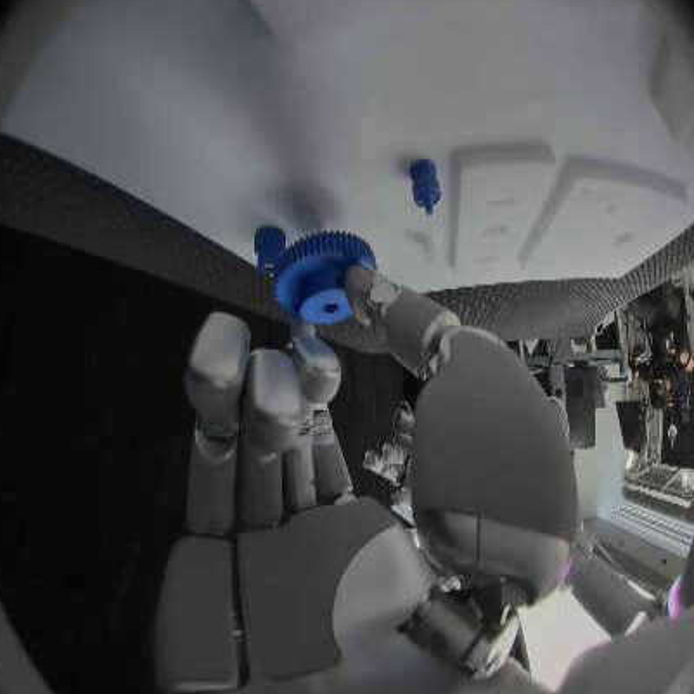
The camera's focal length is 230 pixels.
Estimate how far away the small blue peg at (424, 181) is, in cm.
10.0
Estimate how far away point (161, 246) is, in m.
0.14
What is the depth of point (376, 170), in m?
0.10
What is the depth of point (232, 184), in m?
0.10
